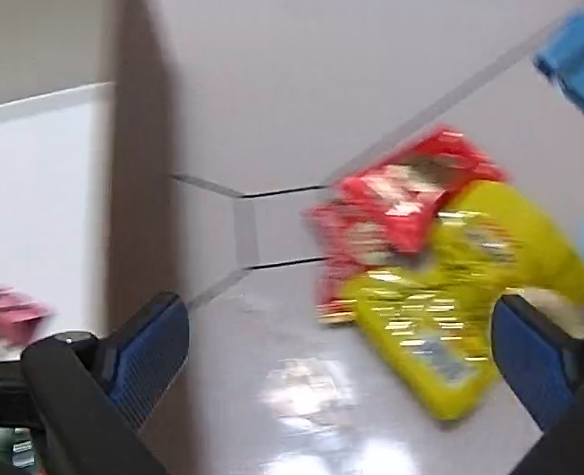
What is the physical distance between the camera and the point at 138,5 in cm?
32.8

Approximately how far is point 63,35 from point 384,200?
0.218 m

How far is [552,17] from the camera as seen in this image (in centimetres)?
41.0

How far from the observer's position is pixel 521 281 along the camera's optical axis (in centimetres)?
29.9

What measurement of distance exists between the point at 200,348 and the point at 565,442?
26.3 cm

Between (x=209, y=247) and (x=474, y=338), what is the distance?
144 millimetres

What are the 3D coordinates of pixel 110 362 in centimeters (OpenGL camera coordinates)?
(-3.0, -2.1, -10.5)

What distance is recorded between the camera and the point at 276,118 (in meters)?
0.391

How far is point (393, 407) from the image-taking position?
296 mm

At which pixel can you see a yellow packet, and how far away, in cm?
(443, 309), 30.2 cm

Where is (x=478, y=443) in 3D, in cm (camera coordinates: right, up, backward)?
(8.2, -9.5, -28.3)

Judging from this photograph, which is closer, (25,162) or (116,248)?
(116,248)

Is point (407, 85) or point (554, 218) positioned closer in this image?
point (554, 218)

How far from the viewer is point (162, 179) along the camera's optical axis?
33.4 centimetres

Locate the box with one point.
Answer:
(125, 76)

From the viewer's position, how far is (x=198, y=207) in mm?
365

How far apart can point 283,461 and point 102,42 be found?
265mm

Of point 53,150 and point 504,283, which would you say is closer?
point 504,283

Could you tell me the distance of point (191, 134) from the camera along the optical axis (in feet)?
1.285
